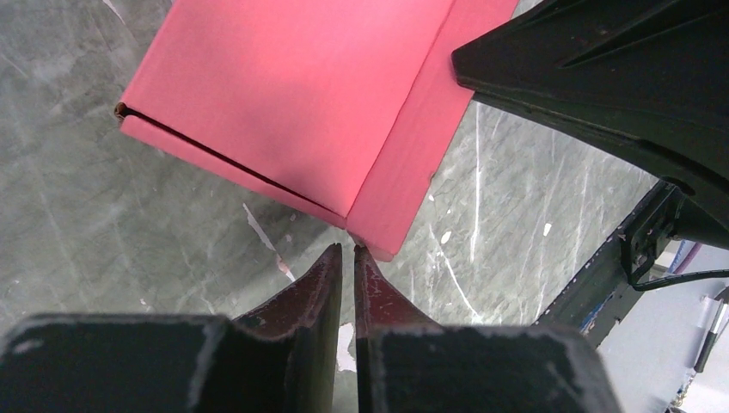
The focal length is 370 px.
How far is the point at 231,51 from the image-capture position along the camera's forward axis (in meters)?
0.11

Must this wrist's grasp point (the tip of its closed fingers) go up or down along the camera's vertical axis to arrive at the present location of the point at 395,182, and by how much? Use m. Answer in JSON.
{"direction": "up", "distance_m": 0.027}

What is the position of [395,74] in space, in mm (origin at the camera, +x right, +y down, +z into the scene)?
(12, -49, 136)

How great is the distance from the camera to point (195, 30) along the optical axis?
0.337 ft

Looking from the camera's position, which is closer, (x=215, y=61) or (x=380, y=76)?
(x=215, y=61)

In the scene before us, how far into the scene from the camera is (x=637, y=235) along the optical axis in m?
0.35

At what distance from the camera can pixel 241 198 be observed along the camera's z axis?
5.72 inches

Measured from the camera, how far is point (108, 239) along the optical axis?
12.4 cm

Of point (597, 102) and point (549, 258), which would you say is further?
point (549, 258)

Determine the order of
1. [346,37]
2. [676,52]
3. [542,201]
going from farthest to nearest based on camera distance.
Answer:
1. [542,201]
2. [346,37]
3. [676,52]

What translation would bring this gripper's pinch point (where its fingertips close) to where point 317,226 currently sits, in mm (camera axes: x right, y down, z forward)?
(-15, -9, 18)

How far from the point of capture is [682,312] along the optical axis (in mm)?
538

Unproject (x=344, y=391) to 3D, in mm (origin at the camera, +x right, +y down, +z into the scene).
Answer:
(-11, 100, 202)

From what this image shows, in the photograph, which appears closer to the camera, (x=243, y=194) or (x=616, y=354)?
(x=243, y=194)

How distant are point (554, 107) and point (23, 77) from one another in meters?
0.16

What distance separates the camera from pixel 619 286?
1.219ft

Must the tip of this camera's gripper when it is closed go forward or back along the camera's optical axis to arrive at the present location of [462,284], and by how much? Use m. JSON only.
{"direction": "forward", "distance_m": 0.086}

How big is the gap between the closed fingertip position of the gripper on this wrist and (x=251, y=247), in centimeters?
4.0

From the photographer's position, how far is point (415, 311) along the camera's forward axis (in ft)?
0.28

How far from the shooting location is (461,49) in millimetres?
135

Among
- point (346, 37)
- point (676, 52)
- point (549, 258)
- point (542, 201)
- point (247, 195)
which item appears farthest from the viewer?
point (549, 258)

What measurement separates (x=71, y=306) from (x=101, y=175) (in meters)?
0.04

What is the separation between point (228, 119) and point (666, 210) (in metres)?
0.44

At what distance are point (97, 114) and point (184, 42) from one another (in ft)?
0.13

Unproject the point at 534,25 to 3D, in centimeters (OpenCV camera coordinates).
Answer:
(5.6, -6.1, 12.2)

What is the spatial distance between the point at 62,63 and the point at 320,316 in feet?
0.34

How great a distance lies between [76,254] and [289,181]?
0.239 feet
